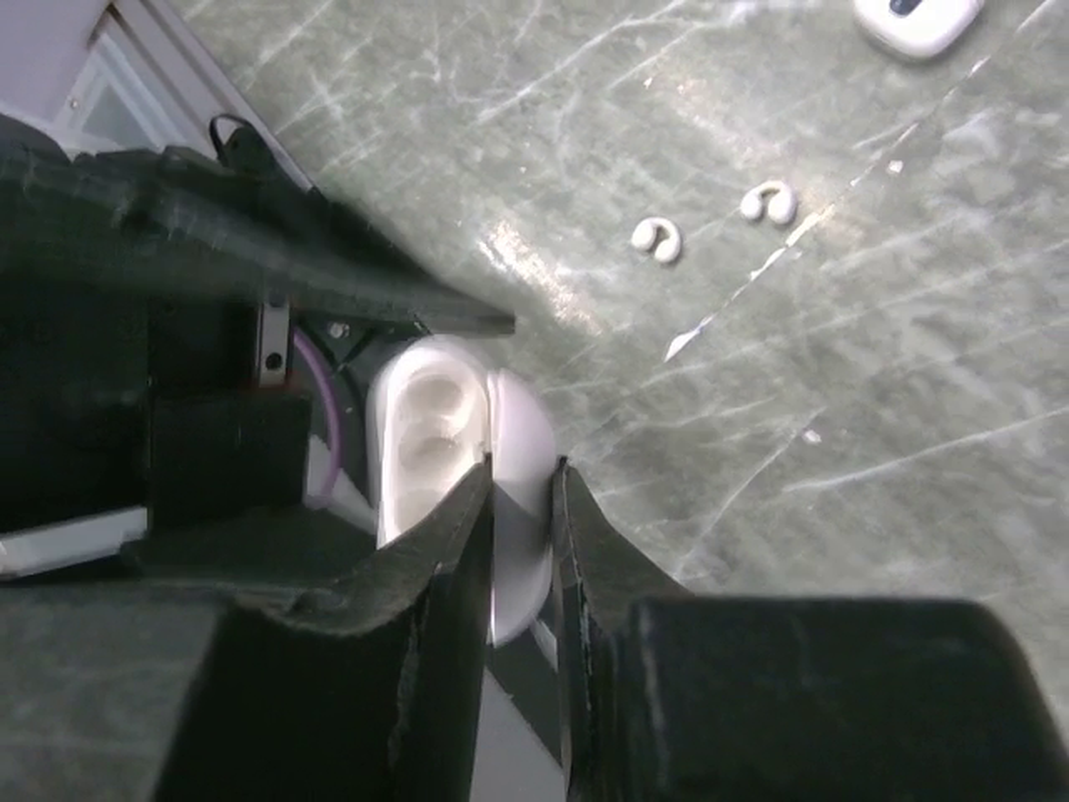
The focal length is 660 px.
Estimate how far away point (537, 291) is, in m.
0.410
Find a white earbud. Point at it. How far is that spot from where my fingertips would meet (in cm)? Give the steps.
Where the fingertips would meet: at (523, 479), depth ≈ 14.9 cm
White earbud: at (658, 233), depth ≈ 37.7 cm
Ahead = object depth − fingertip depth = 37.7 − 14.9 = 22.8 cm
Right of the fingertips ≈ 7.0 cm
Down from the fingertips ≈ -11.3 cm
Distance = √(ahead² + right² + down²) = √(22.8² + 7.0² + (-11.3)²) = 26.4 cm
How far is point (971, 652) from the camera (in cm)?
3.2
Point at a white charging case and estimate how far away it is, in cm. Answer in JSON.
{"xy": [919, 34], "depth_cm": 30.5}
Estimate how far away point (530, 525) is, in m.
0.138
